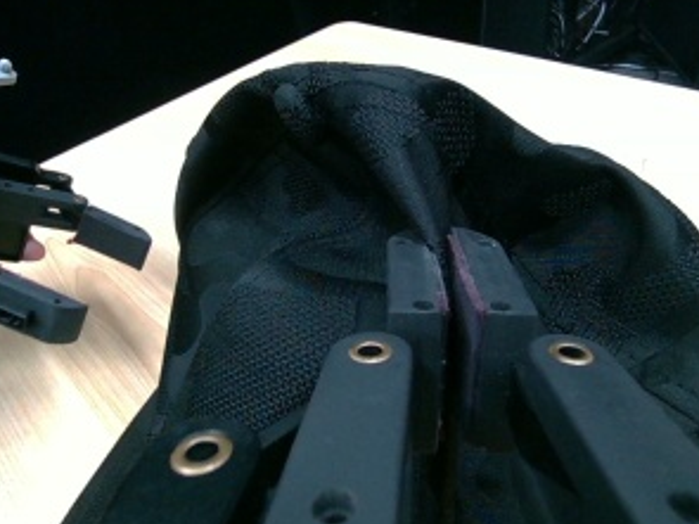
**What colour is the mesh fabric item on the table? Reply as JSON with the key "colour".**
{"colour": "black"}

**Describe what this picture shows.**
A dark robot gripper is closed on a black mesh fabric item on a table, with part of another gripper visible at the left.

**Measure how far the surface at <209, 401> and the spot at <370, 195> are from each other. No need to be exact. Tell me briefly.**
Just about 58mm.

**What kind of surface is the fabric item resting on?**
A light wooden table

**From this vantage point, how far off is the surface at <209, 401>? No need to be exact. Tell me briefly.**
89mm.

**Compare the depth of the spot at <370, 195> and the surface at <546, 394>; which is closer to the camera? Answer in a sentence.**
The surface at <546, 394> is nearer the lens.

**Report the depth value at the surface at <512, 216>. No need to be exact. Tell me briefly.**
Somewhere near 133mm.

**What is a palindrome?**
A palindrome is a word or phrase that reads the same forwards and backwards, such as "level".

